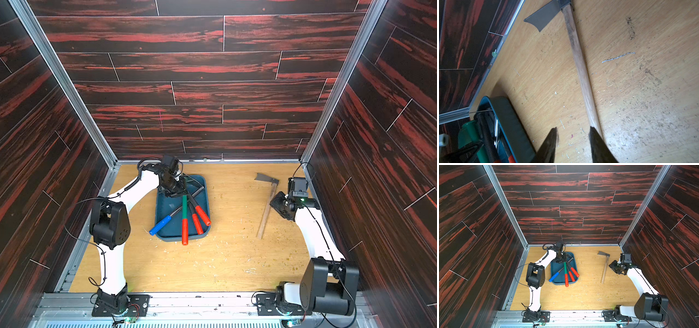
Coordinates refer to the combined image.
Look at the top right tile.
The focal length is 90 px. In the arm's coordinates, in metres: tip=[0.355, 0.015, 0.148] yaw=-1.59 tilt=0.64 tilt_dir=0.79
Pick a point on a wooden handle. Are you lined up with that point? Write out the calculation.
Wooden handle: pixel (581, 67)
Going straight down, the gripper lands at: (571, 132)
Gap right in the picture ≈ -0.036 m, after correcting for the viewing angle (in raw pixels, the point is right of the landing spot)
Gap up in the picture ≈ 0.074 m
Picture right, in the arm's axes = (cos(yaw), sin(yaw)) = (cos(-1.59), sin(-1.59)) = (-0.019, -1.000)
Picture up, in the arm's axes = (-sin(yaw), cos(yaw)) = (1.000, -0.019)
Move = gap right × picture right + gap up × picture up = -0.036 × (-0.019, -1.000) + 0.074 × (1.000, -0.019) = (0.075, 0.035) m
Goal = tip + move = (0.355, 0.015) + (0.075, 0.035) = (0.430, 0.050) m
Distance to move = √(0.075² + 0.035²) = 0.083 m
Lined up (within 0.02 m)? 0.083 ≥ 0.02, so no
